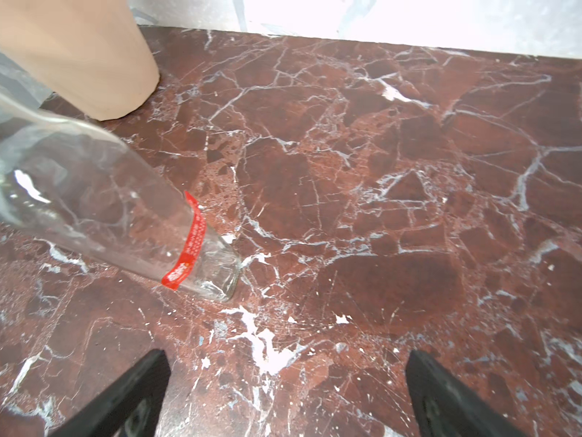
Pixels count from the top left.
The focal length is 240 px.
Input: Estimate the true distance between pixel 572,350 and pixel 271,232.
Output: 28.3 centimetres
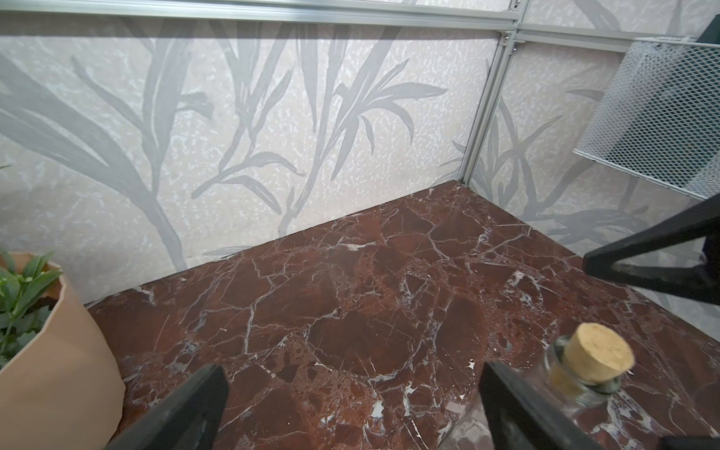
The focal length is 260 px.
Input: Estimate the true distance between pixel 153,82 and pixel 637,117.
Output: 75.8 centimetres
